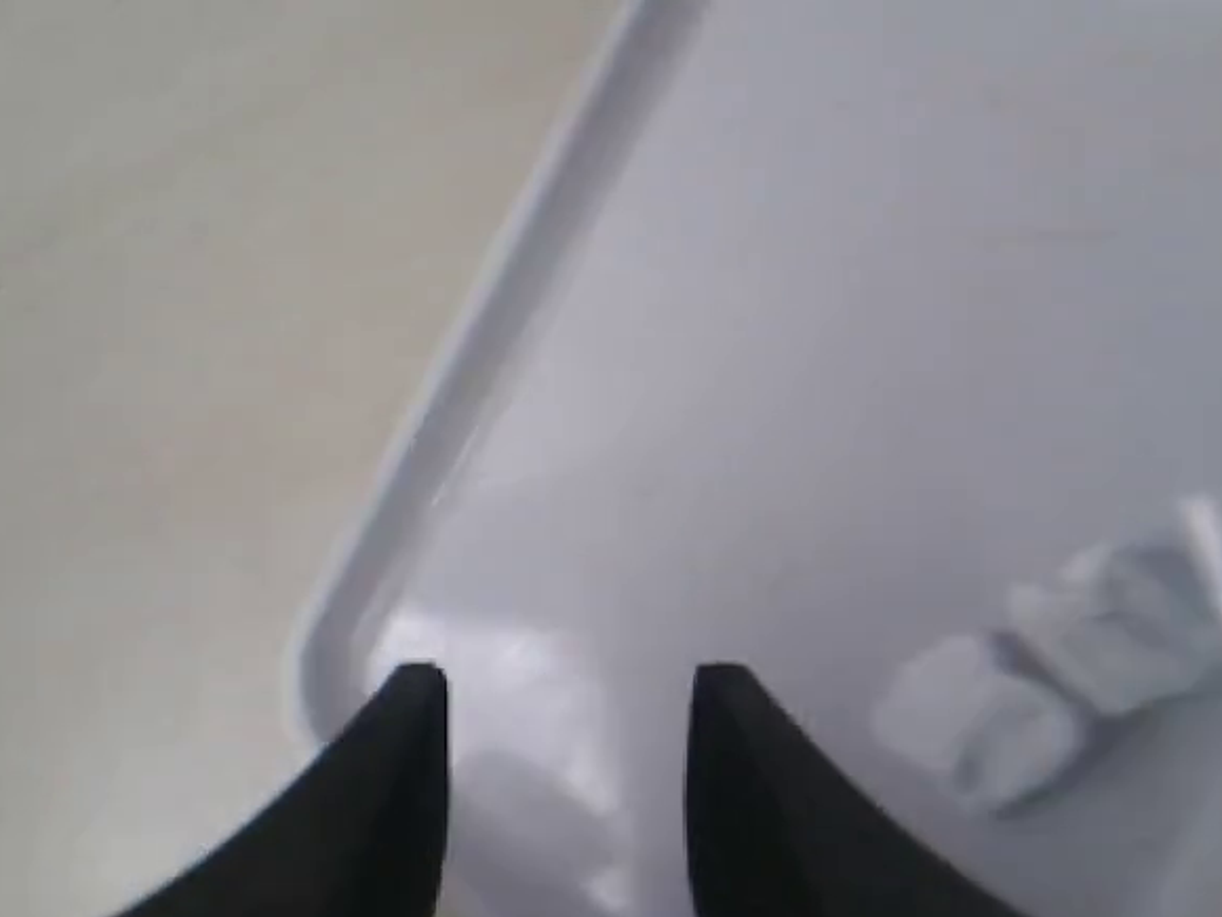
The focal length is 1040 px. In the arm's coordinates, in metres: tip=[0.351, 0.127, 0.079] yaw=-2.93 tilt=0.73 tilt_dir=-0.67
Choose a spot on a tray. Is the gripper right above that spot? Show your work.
Tray: pixel (456, 422)
Where the gripper would land: (812, 707)
Offset right in the image ≈ -0.088 m
Offset up in the image ≈ 0.066 m
Image right, in the arm's axes = (cos(yaw), sin(yaw)) = (cos(-2.93), sin(-2.93)) = (-0.978, -0.210)
Image up, in the arm's axes = (-sin(yaw), cos(yaw)) = (0.210, -0.978)
Move = offset right × image right + offset up × image up = -0.088 × (-0.978, -0.210) + 0.066 × (0.210, -0.978) = (0.100, -0.046) m
Target = tip + move = (0.351, 0.127) + (0.100, -0.046) = (0.451, 0.081) m
Distance to move = √(0.100² + (-0.046)²) = 0.110 m
Lined up (within 0.02 m)? 0.110 ≥ 0.02, so no
